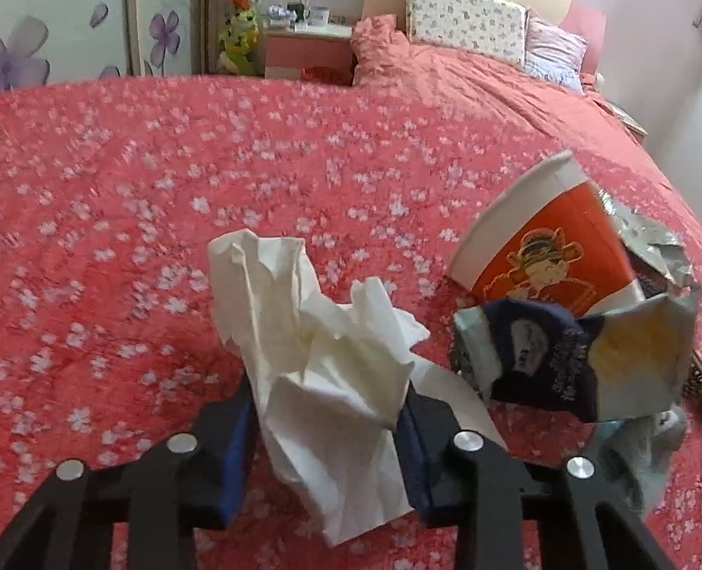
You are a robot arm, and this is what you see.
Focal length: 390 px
Prompt: Distance of the red flowered cloth near (47, 277) from the lens?
Response: 149 mm

Prompt: How far does the camera sit from the spot at (344, 426)?
Response: 104 mm

Prompt: Along the viewing direction, how far away is the crumpled white tissue near (322, 370)?
Response: 104 mm

Prompt: Locate an orange paper cup with one point.
Response: (547, 252)

Prompt: depth of the spot at (276, 295)
Response: 115 mm

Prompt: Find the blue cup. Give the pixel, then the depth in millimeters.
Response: I don't see any blue cup in this image.

